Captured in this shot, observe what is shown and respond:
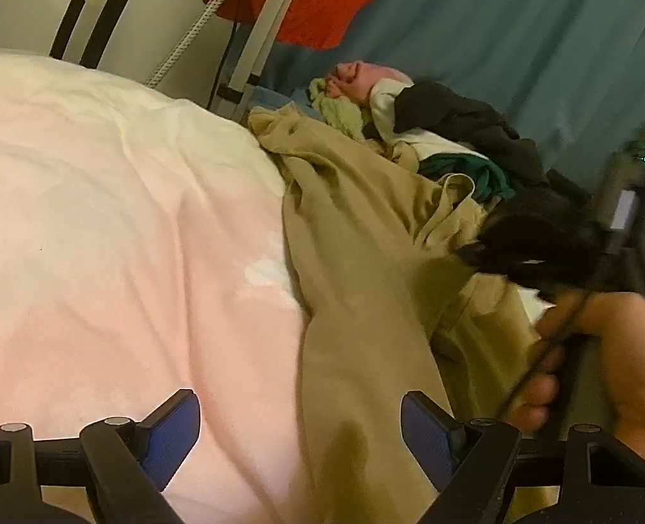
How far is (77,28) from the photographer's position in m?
1.04

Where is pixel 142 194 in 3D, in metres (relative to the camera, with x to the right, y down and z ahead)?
(-0.112, -0.043, 0.278)

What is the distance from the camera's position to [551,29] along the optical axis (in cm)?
131.4

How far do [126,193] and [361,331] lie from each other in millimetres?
163

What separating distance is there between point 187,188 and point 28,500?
26.3cm

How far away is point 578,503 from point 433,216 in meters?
0.37

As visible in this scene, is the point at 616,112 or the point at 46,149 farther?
the point at 616,112

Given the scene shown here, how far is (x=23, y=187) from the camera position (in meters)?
0.23

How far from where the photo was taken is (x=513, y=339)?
1.106 ft

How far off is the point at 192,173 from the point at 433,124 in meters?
0.86

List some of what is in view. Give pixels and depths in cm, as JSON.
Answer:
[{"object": "tan shirt", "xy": [362, 326], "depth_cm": 25.5}, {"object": "pink-and-white bed", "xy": [32, 237], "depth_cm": 20.6}]

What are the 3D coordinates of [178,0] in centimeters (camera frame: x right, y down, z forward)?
(-45.2, -84.7, 130.0)

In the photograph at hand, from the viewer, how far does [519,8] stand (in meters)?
1.28

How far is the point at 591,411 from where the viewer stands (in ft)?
0.62

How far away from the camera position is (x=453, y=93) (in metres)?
1.08

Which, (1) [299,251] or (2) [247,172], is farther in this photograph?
(2) [247,172]

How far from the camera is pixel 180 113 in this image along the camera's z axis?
376 mm

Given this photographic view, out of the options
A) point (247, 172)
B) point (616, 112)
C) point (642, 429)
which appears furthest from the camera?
point (616, 112)
